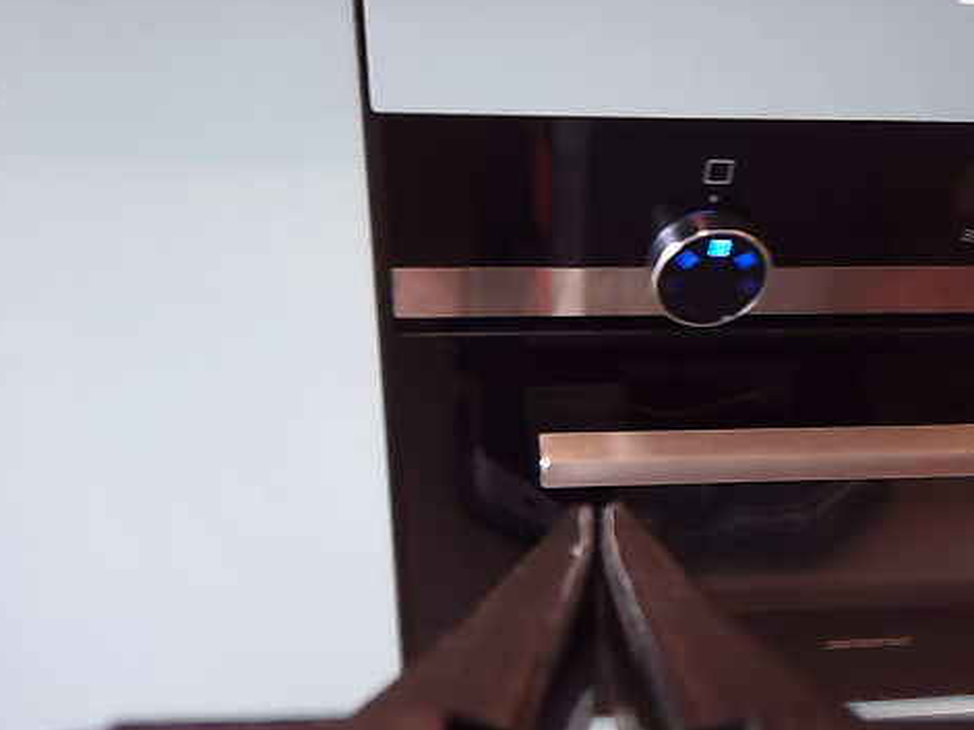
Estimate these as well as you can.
Find the true width of the icon-lit knob.
4.4 centimeters.
